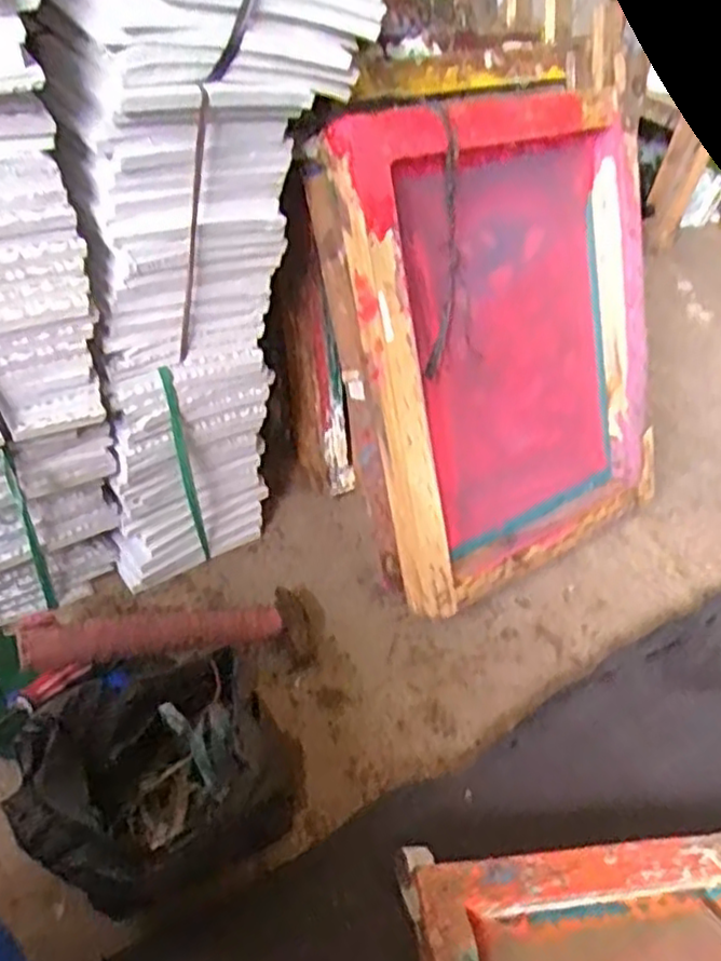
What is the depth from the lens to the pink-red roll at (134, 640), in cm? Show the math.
Edges: (18, 647), (276, 610)
True span across the view ≈ 24.5 cm
Apparent span = √((276 − 18)² + (647 − 610)²) = 261 px
Focal length ≈ 750 px
Depth = focal length × true span / apparent span = 750 × 24.5 / 261 = 70.4 cm
